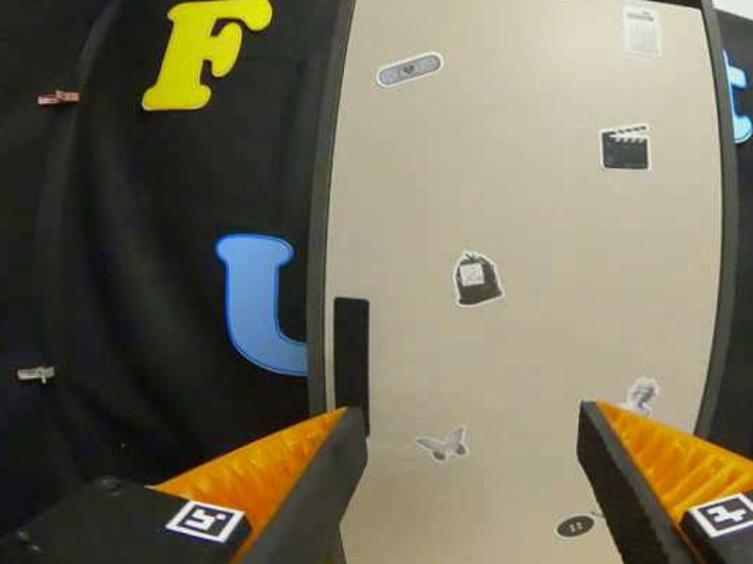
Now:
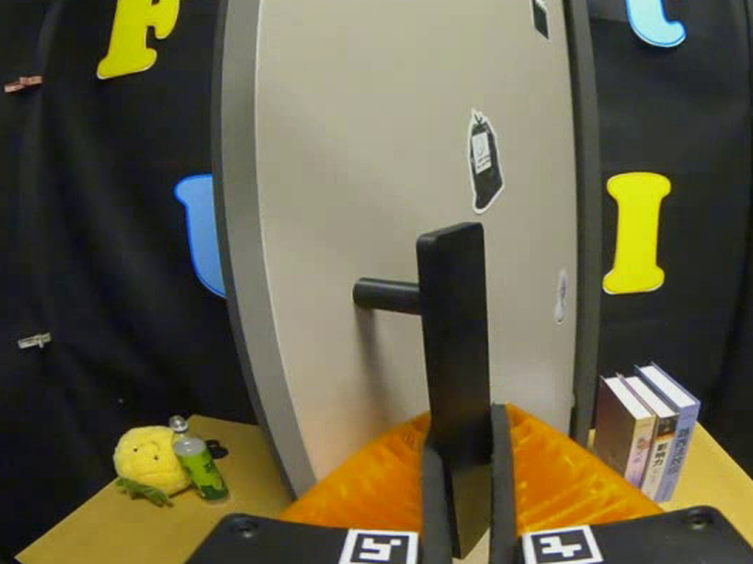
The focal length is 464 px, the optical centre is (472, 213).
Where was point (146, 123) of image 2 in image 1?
[191, 165]
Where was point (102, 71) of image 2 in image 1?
[148, 101]
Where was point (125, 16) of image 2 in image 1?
[179, 44]
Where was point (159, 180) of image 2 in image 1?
[198, 230]
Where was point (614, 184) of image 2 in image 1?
hidden
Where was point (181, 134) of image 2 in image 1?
[230, 184]
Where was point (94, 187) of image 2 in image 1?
[124, 224]
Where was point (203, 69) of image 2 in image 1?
[262, 116]
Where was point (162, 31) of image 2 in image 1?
[219, 68]
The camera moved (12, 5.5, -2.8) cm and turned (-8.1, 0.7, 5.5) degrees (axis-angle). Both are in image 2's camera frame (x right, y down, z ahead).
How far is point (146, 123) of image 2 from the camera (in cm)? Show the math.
In image 1: (191, 165)
Lens distortion: too large to triangulate
Depth by eye: about 80.1 cm
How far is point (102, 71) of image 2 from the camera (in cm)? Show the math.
In image 1: (148, 101)
Lens distortion: too large to triangulate
Depth by eye: about 77.3 cm
